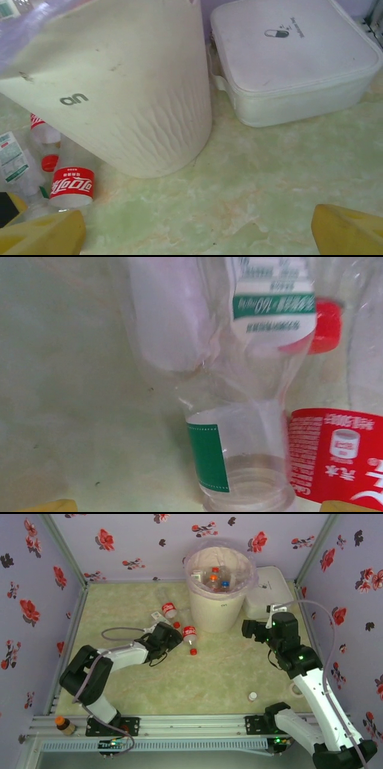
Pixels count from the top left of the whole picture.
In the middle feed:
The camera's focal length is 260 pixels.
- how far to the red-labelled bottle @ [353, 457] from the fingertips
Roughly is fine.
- 3 inches away.
